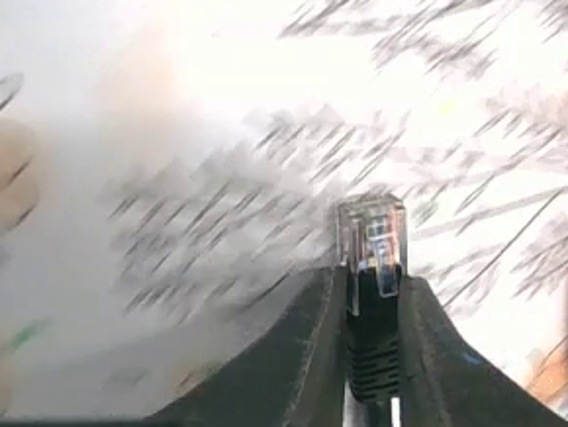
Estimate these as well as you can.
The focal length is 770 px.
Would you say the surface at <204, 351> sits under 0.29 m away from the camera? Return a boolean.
True
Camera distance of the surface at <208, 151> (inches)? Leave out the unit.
5.3
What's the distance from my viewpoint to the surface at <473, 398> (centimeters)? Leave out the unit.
8.4
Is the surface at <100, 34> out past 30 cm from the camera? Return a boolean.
False
